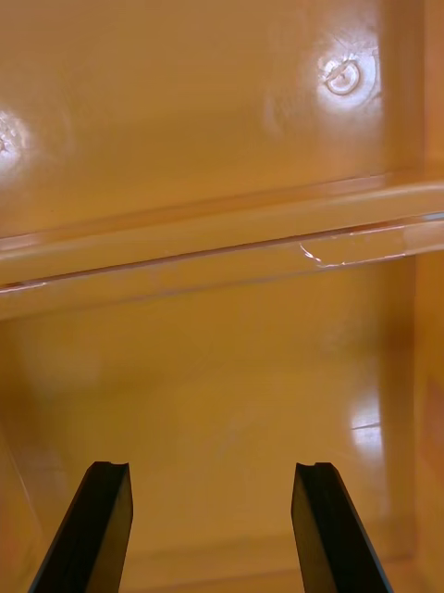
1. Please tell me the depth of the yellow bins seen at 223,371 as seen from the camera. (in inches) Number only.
10.0
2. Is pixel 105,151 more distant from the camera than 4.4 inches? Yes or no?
yes
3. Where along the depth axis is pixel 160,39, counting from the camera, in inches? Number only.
7.8
